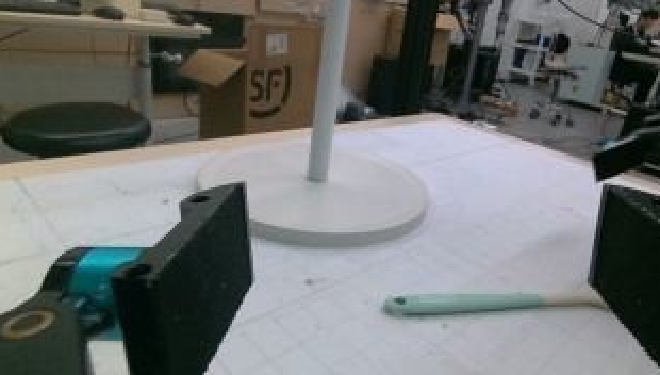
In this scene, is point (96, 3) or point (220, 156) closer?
point (220, 156)

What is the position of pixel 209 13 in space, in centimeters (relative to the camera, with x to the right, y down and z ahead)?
(-66.7, -97.6, 266.9)

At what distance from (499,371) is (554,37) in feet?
15.958

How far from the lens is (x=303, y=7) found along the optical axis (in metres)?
3.034

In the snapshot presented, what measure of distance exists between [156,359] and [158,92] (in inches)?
110.94

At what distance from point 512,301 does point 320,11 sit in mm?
3097

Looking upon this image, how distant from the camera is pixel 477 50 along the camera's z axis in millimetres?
3600

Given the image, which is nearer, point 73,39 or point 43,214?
point 43,214

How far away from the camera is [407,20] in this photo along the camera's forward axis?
4.980 feet

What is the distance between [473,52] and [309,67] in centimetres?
196.9

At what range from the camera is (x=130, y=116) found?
127.0 centimetres

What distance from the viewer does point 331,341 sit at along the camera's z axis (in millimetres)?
251

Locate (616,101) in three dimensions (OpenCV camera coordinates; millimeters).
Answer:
(2940, -888, 4450)

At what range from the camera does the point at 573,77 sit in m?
4.326

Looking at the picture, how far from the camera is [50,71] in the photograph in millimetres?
1799

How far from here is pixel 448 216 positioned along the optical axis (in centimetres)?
41.1

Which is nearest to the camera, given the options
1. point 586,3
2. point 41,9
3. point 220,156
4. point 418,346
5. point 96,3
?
point 418,346
